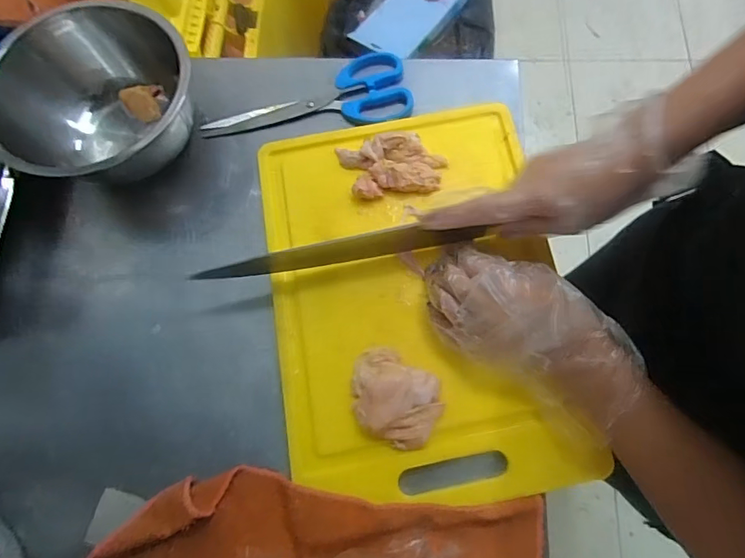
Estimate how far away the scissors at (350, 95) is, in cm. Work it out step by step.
Edges: (198, 127), (412, 96)
Physical size across the view: about 21.7 cm
Size in pixels = sqrt((412 - 198)^2 + (127 - 96)^2) = 216 px
Focal length: about 460 px
Depth = focal length * physical size / size in pixels = 460 * 21.7 / 216 = 46.2 cm
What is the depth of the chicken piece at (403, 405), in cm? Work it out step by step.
Edges: (395, 352), (395, 448)
Physical size across the view: about 7.5 cm
Size in pixels = 448 - 352 = 96 px
Depth = focal length * physical size / size in pixels = 460 * 7.5 / 96 = 35.9 cm
